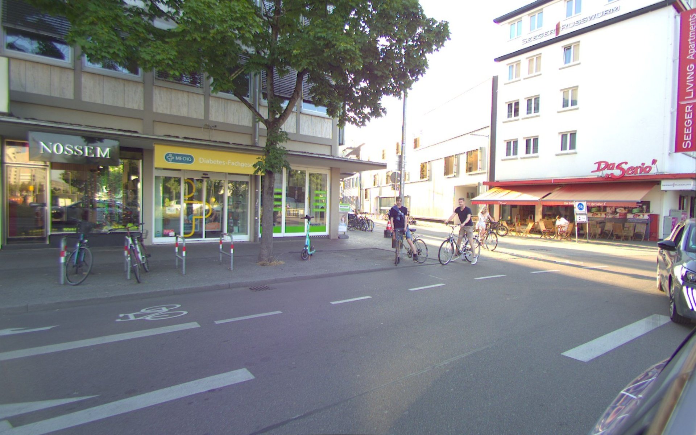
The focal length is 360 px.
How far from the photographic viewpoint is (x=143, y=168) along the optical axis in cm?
1140

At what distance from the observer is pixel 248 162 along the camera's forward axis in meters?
11.8

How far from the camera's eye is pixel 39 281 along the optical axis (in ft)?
21.6

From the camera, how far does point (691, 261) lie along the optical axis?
16.2 feet

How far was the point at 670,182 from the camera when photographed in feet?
61.6

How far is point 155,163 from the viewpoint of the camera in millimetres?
10242

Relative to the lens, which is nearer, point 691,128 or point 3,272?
point 3,272

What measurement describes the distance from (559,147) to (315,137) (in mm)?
18480

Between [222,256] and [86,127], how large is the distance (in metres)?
4.56

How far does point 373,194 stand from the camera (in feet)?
193

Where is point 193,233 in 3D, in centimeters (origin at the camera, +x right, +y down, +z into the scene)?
(-537, 70, 1284)

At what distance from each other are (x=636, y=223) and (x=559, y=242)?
6994 millimetres

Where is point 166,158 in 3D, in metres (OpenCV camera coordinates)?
(-5.10, -1.52, 10.41)

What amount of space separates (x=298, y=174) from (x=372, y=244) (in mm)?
6567

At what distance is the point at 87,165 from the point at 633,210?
87.5ft

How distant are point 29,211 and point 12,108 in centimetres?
517

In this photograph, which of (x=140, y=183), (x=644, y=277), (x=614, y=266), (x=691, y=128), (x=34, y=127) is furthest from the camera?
(x=691, y=128)

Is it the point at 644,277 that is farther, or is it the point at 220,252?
the point at 220,252

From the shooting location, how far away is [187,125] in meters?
12.2

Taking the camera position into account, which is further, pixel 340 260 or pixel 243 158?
pixel 243 158

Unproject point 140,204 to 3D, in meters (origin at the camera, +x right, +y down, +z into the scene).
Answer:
(-6.33, -0.25, 11.22)

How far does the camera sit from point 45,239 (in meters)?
10.5

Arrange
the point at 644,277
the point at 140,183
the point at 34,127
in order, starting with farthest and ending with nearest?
the point at 140,183, the point at 34,127, the point at 644,277
